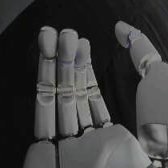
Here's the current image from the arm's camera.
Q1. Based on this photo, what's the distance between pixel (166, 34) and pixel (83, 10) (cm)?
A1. around 109.2 cm

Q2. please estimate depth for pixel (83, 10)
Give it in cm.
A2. around 61.5 cm

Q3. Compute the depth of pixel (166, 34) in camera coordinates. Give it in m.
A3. around 0.995 m

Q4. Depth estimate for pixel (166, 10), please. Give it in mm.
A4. around 1070 mm

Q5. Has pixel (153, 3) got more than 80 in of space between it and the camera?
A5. no

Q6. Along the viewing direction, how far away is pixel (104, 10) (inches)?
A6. around 26.3 in

